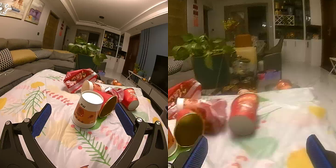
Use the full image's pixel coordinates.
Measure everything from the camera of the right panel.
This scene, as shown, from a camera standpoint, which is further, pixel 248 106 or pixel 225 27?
pixel 225 27

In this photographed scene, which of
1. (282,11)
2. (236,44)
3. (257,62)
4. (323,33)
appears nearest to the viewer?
(257,62)

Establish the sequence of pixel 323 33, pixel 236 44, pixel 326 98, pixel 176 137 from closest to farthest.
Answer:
pixel 176 137, pixel 326 98, pixel 236 44, pixel 323 33

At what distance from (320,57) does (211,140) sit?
427.6 centimetres

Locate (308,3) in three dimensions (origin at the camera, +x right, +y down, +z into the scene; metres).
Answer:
(1.679, -2.508, 3.649)

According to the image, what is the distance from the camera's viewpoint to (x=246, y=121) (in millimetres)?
262

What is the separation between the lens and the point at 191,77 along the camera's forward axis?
1.534 m

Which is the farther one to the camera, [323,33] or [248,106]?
[323,33]

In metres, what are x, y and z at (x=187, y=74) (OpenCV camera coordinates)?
(-0.826, -0.140, 1.709)

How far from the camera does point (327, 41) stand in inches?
133.73

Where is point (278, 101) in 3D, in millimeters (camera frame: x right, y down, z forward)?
(76, 51, 404)

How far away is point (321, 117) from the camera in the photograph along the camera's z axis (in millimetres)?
305

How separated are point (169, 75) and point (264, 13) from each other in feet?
12.411

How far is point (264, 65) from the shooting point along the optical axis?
2.012 metres

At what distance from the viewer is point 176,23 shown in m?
2.705

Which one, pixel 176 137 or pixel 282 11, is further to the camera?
pixel 282 11

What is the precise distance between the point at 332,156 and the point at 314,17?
14.587ft

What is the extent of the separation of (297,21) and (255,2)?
1.554 meters

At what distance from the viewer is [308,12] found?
12.583ft

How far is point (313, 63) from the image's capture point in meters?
3.972

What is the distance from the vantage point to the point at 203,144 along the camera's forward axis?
101 mm

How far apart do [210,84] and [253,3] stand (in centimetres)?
460.3
